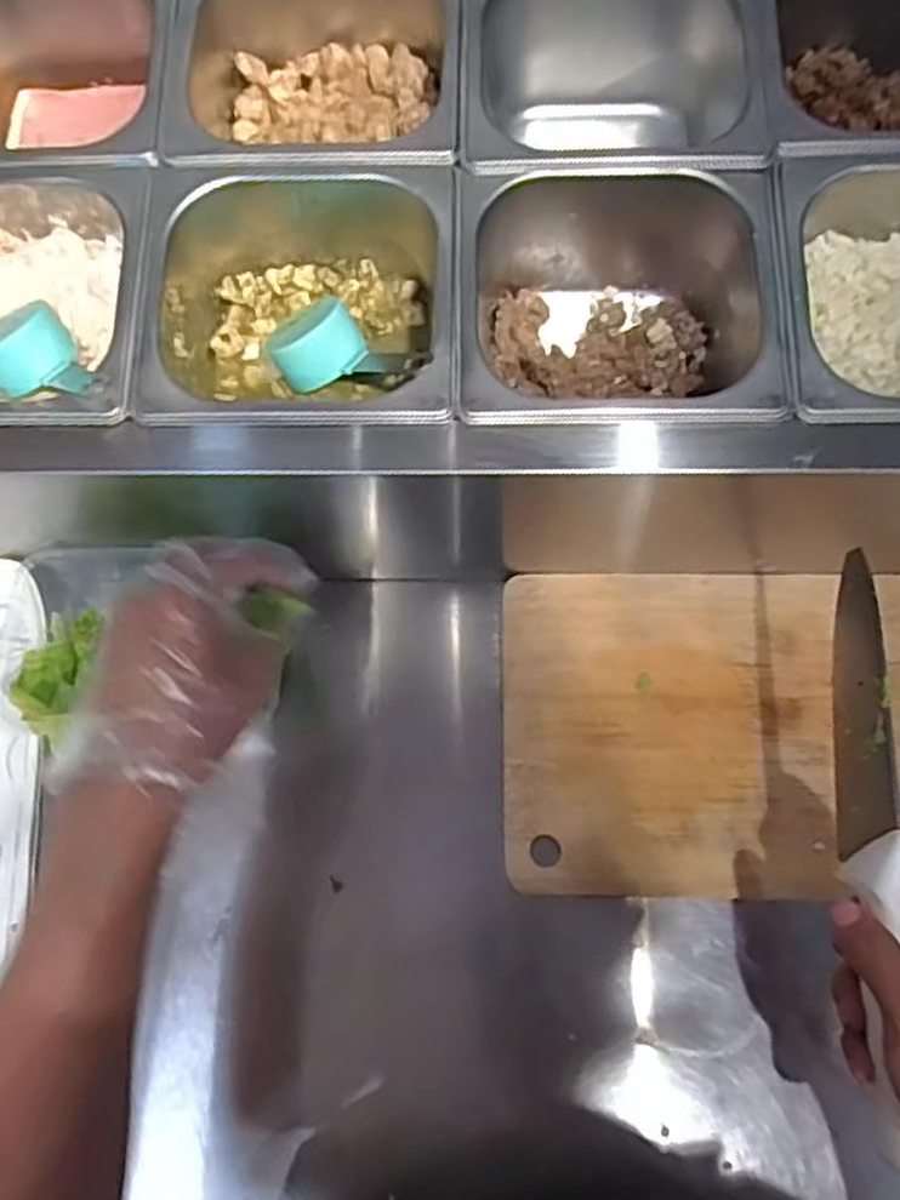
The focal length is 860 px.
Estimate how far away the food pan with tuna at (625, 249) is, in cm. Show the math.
Endpoints: (457, 293), (780, 293)
Real span ≈ 19.2 cm
Span in the image = 780 - 457 = 323 px
Depth = focal length × real span / span in the image = 860 × 19.2 / 323 = 51.1 cm
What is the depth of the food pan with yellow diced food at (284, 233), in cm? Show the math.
Endpoints: (143, 295), (452, 295)
Real span ≈ 18.3 cm
Span in the image = 452 - 143 = 309 px
Depth = focal length × real span / span in the image = 860 × 18.3 / 309 = 50.9 cm
